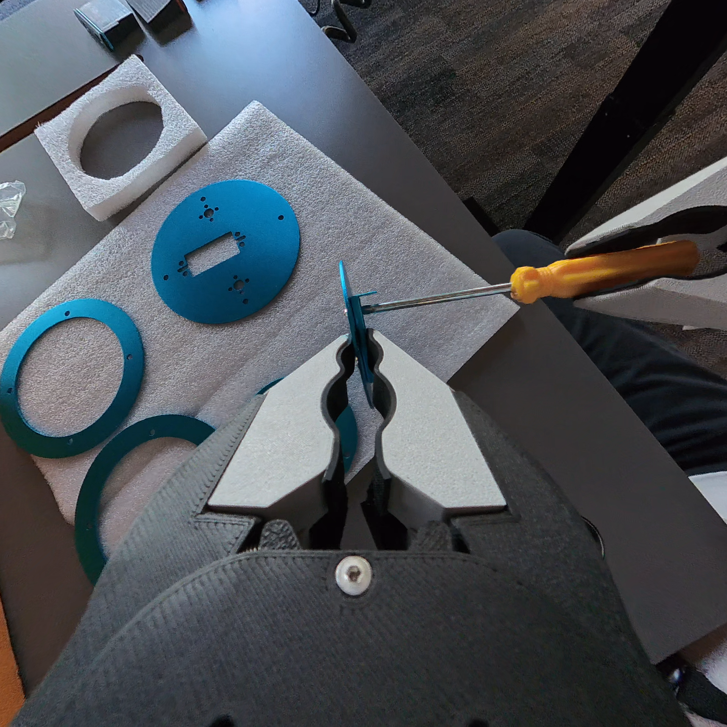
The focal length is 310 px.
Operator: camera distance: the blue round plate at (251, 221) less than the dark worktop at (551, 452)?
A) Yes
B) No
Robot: B)
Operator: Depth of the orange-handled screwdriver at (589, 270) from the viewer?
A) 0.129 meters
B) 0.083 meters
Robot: A)
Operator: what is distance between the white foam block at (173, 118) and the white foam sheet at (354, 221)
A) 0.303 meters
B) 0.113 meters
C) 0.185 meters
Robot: C)
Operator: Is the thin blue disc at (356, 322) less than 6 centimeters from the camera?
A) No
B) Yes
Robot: A)
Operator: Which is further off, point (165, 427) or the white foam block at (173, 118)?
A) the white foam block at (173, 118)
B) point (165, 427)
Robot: A)
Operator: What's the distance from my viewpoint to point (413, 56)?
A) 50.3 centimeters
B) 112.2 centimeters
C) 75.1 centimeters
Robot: B)
